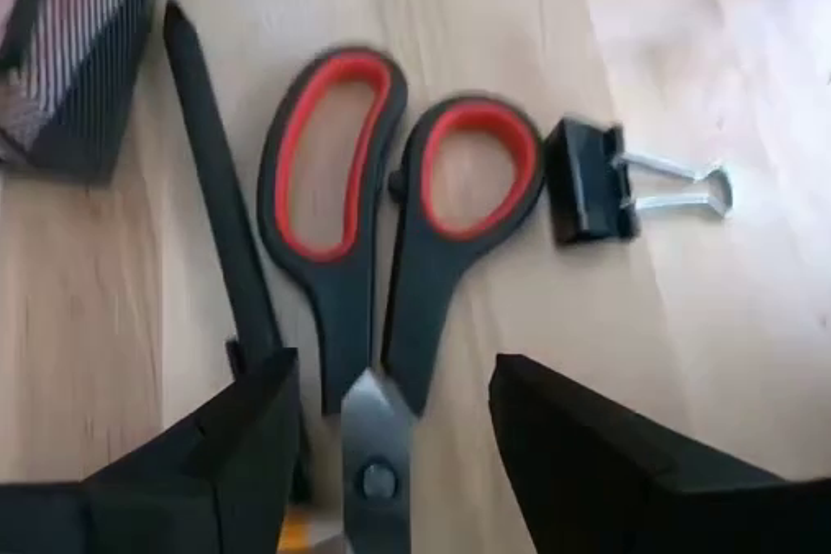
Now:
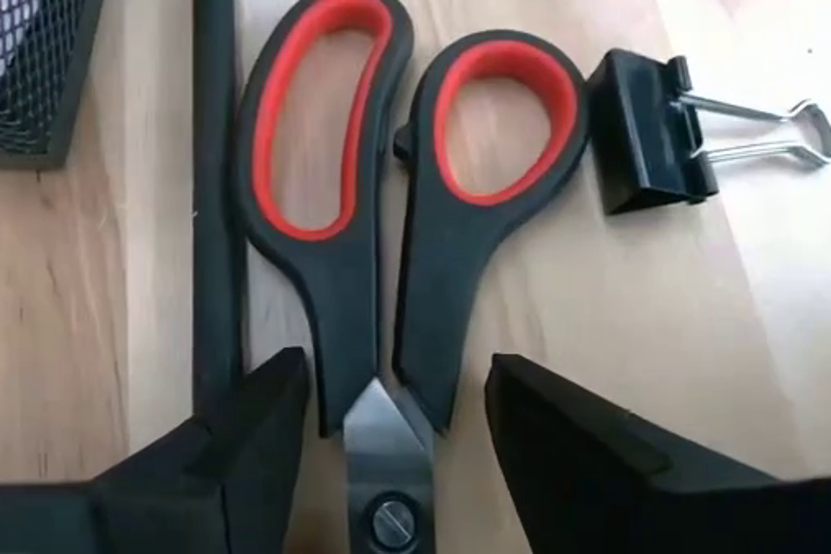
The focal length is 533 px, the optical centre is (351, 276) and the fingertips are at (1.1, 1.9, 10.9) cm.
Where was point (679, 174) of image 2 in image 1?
[612, 219]
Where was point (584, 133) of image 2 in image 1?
[540, 181]
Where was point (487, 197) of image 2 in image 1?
[462, 230]
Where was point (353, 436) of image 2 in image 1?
[347, 414]
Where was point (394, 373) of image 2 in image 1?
[382, 368]
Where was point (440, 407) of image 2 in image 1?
[417, 397]
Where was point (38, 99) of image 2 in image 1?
[91, 123]
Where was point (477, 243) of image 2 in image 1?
[452, 266]
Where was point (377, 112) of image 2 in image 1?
[376, 154]
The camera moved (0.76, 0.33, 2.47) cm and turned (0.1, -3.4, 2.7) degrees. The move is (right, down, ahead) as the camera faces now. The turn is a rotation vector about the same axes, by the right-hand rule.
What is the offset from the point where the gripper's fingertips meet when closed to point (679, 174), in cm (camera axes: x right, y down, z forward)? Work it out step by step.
In image 1: (612, 219)
Lens distortion: small
Without the rotation = (612, 219) rotated by (-0.1, 3.4, -2.7) degrees = (649, 205)
Parallax in y = 205 - 174 = 31 px
Pixels from centre = 205 - 276 = -71 px
Depth = (focal length * move down - pixels from centre * move ahead) / parallax = (533 * 0.33 - (-71) * 2.47) / 31 = (175.89 - (-175.37)) / 31 = 351.26 / 31 = 11.3 cm
Right of the camera = (x - centre x) * depth / focal length = (679 - 351) * 11.3 / 533 = 7.0 cm
Down from the camera = (y - centre y) * depth / focal length = (174 - 276) * 11.3 / 533 = -2.2 cm
From the fingertips = (right, down, depth) - fingertips = (7.0, -2.2, 11.3) - (1.1, 1.9, 10.9) = (5.9, -4.1, 0.4) cm
Is that point where the fingertips would close? no
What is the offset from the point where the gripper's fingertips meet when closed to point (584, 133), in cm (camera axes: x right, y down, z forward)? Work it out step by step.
In image 1: (540, 181)
Lens distortion: small
Without the rotation = (540, 181) rotated by (-0.1, 3.4, -2.7) degrees = (572, 170)
Parallax in y = 170 - 133 = 37 px
Pixels from centre = 170 - 276 = -106 px
Depth = (focal length * move down - pixels from centre * move ahead) / parallax = (533 * 0.33 - (-106) * 2.47) / 37 = (175.89 - (-261.82)) / 37 = 437.71 / 37 = 11.8 cm
Right of the camera = (x - centre x) * depth / focal length = (584 - 351) * 11.8 / 533 = 5.2 cm
Down from the camera = (y - centre y) * depth / focal length = (133 - 276) * 11.8 / 533 = -3.2 cm
From the fingertips = (right, down, depth) - fingertips = (5.2, -3.2, 11.8) - (1.1, 1.9, 10.9) = (4.1, -5.1, 0.9) cm
Is that point where the fingertips would close? no
